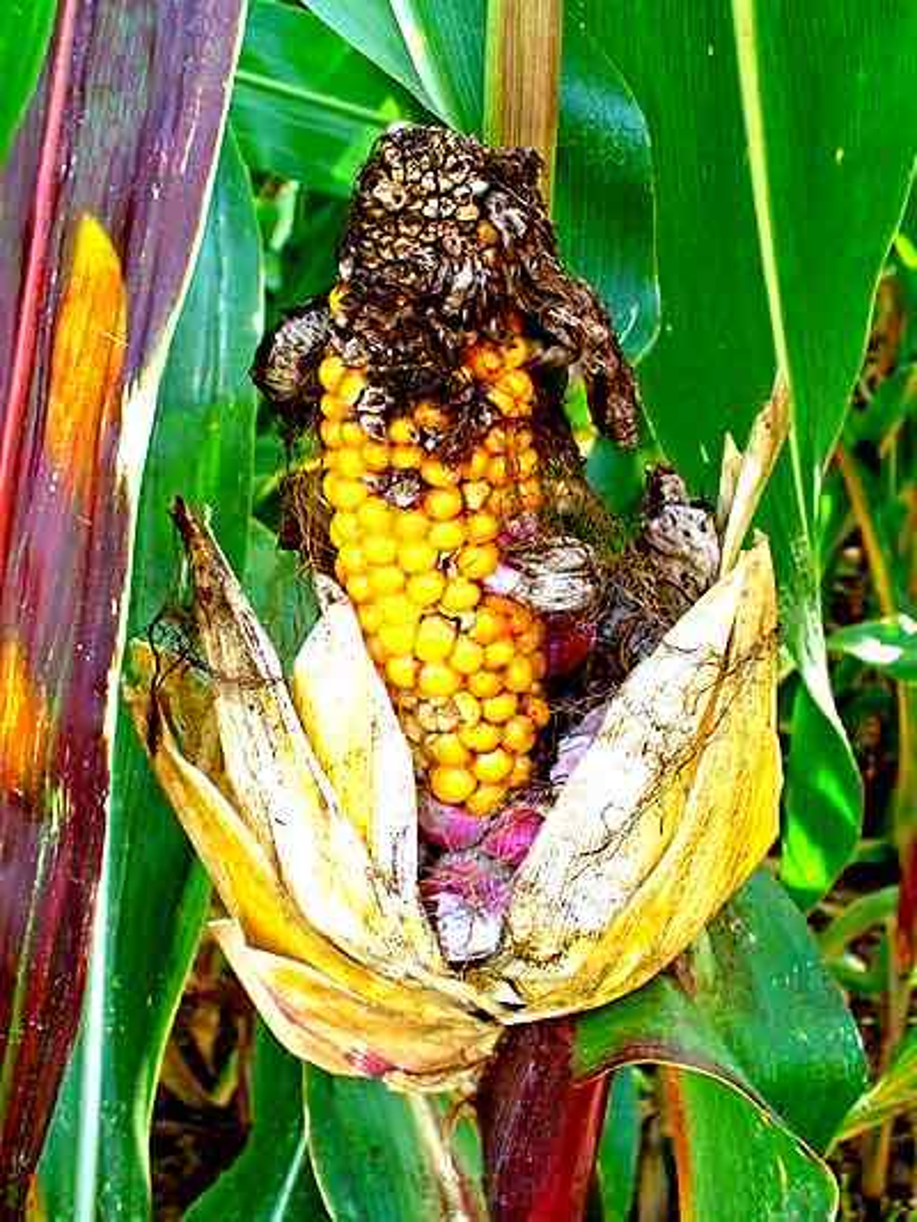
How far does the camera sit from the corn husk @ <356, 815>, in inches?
Roughly 22.3 inches.
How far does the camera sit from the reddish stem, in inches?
Roughly 24.7 inches.
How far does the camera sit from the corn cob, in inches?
Roughly 22.3 inches.
